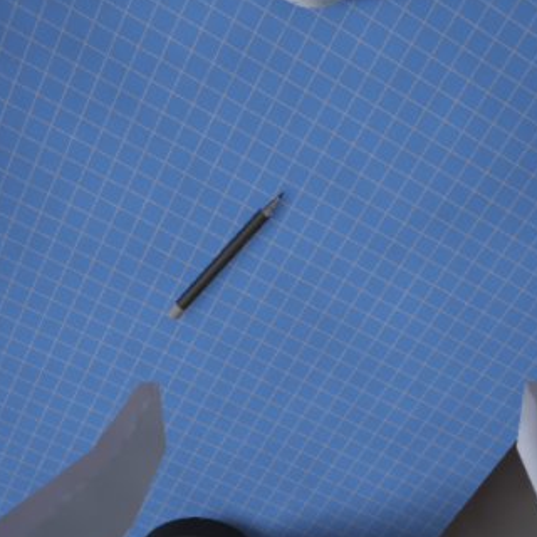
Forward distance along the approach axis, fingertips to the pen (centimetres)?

Roughly 18.0 cm

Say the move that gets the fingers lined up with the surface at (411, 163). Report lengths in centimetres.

3.8 cm to the right / 3.4 cm up

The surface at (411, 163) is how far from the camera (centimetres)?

Roughly 33.7 cm

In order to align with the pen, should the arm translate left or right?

Left

